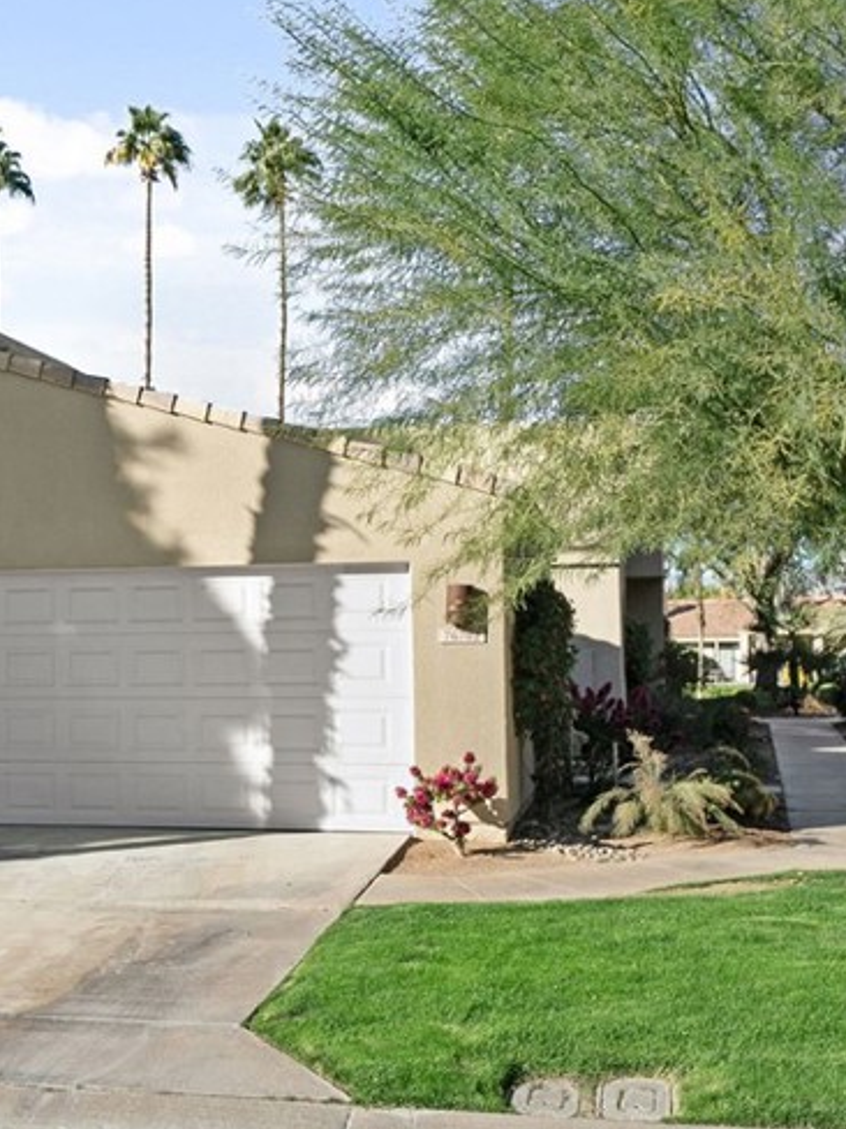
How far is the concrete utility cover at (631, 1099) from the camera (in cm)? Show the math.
Edges: (595, 1099), (676, 1099)
Actual span ~ 32.9 cm
Span in pixels = 676 - 595 = 81 px
Focal length ~ 1730 px
Distance from the camera = focal length * actual span / span in pixels = 1730 * 32.9 / 81 = 702.7 cm
